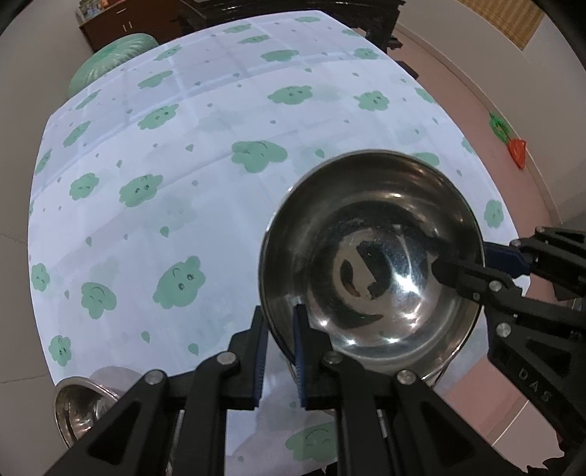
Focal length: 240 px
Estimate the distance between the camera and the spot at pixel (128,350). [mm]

The spot at pixel (128,350) sits about 199 mm away.

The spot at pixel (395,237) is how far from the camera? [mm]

The depth is 139 mm.

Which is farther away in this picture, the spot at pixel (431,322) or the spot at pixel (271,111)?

I'd go with the spot at pixel (271,111).

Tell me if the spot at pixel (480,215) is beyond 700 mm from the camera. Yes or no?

No.

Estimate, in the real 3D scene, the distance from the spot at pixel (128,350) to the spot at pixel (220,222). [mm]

I get 186 mm.

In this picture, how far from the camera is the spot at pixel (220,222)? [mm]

About 247 mm.

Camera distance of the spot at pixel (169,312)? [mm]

Looks like 217 mm.

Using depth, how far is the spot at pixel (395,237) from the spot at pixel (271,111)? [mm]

Estimated: 251 mm.

